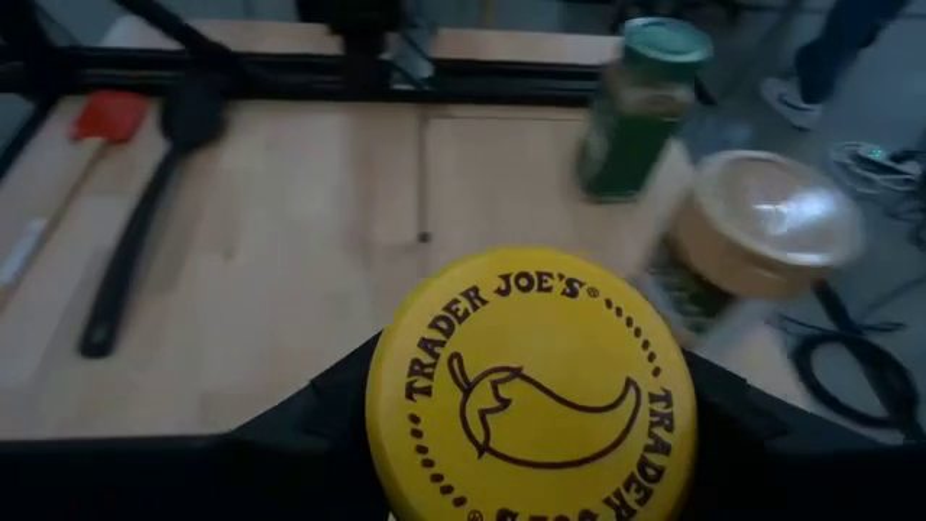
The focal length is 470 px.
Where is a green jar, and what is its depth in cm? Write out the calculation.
Pixel: (644, 96)
Edge pixels: (598, 91), (674, 127)
Apparent size = sqrt((674 - 598)^2 + (127 - 91)^2) = 84 px
True size ≈ 4.9 cm
Distance from the camera = focal length * true size / apparent size = 470 * 4.9 / 84 = 27.4 cm
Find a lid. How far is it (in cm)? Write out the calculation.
Pixel: (773, 204)
Edge pixels: (696, 181), (862, 236)
Apparent size = sqrt((862 - 696)^2 + (236 - 181)^2) = 175 px
True size ≈ 6.0 cm
Distance from the camera = focal length * true size / apparent size = 470 * 6.0 / 175 = 16.1 cm
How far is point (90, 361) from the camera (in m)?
0.377
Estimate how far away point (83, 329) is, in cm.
39.2
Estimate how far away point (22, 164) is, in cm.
49.3
